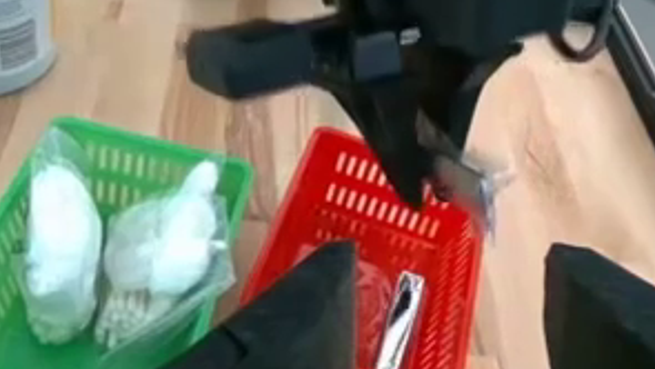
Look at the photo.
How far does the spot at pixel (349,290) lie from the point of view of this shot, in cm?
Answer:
Estimated at 9.4 cm.
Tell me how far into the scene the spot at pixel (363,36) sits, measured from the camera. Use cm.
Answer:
The depth is 27.8 cm.
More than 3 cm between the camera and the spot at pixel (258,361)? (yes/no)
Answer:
yes
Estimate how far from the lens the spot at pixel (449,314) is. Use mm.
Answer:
It's about 394 mm away.
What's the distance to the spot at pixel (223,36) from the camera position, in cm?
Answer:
25.7 cm or so.
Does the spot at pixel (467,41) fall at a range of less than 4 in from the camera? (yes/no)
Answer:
no
